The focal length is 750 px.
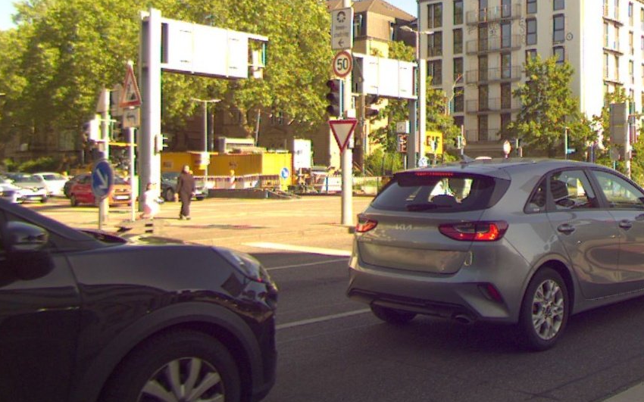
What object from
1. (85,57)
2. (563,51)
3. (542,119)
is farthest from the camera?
(85,57)

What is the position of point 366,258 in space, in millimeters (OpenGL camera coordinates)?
(368, -445, -6143)

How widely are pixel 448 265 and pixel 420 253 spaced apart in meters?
0.28

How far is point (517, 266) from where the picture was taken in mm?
5443

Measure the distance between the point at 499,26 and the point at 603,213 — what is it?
6759 centimetres

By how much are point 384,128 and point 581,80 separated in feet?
58.1

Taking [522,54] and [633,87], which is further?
[633,87]

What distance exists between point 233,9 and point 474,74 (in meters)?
22.6

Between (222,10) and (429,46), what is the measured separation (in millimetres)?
20247

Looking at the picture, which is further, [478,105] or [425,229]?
[478,105]

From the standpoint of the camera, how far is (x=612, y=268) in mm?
6321

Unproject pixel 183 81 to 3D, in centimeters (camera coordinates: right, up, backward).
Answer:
(-1133, 977, -6615)

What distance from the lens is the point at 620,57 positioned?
67532 mm

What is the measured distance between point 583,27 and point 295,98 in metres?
30.6

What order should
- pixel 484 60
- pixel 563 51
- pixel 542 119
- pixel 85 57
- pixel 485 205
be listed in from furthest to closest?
1. pixel 85 57
2. pixel 484 60
3. pixel 563 51
4. pixel 542 119
5. pixel 485 205

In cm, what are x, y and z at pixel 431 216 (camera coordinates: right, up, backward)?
(83, -12, -563)

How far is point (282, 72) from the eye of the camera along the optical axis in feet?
213

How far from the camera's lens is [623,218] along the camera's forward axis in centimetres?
656

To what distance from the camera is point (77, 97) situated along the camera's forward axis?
79.7 metres

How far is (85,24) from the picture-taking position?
7895cm

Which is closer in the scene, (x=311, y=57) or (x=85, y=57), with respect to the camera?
(x=311, y=57)

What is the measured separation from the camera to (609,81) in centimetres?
6593

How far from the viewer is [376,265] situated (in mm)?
5917
